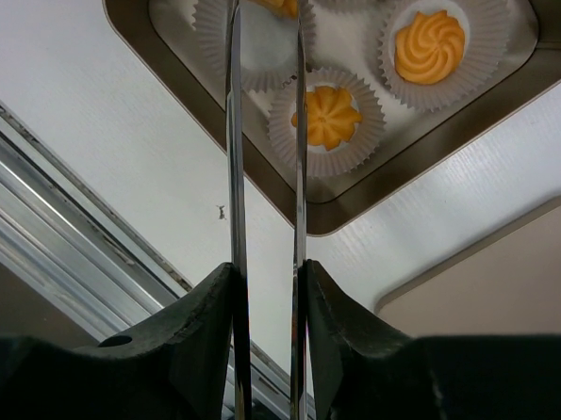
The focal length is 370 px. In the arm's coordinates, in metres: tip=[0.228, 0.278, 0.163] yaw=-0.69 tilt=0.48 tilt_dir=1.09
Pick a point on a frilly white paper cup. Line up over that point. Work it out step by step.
Frilly white paper cup: pixel (482, 13)
Going straight down, the gripper lands at: (296, 174)
Gap right in the image ≈ 0.105 m
Gap up in the image ≈ 0.100 m
Image right, in the arm's axes = (cos(yaw), sin(yaw)) = (cos(-0.69), sin(-0.69)) = (0.771, -0.637)
Image up, in the arm's axes = (-sin(yaw), cos(yaw)) = (0.637, 0.771)
Move = gap right * image right + gap up * image up = 0.105 * (0.771, -0.637) + 0.100 * (0.637, 0.771) = (0.145, 0.010) m
New position = tip + move = (0.228, 0.278) + (0.145, 0.010) = (0.373, 0.288) m
Length of the move = sqrt(0.145^2 + 0.010^2) = 0.145 m
Lined up already (within 0.02 m)? 0.145 >= 0.02, so no
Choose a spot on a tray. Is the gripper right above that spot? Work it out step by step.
Tray: pixel (153, 21)
Going straight down, the gripper lands at: (296, 174)
Gap right in the image ≈ -0.093 m
Gap up in the image ≈ 0.101 m
Image right, in the arm's axes = (cos(yaw), sin(yaw)) = (cos(-0.69), sin(-0.69)) = (0.771, -0.637)
Image up, in the arm's axes = (-sin(yaw), cos(yaw)) = (0.637, 0.771)
Move = gap right * image right + gap up * image up = -0.093 * (0.771, -0.637) + 0.101 * (0.637, 0.771) = (-0.007, 0.137) m
New position = tip + move = (0.228, 0.278) + (-0.007, 0.137) = (0.221, 0.415) m
Length of the move = sqrt((-0.007)^2 + 0.137^2) = 0.137 m
Lined up (within 0.02 m)? 0.137 >= 0.02, so no
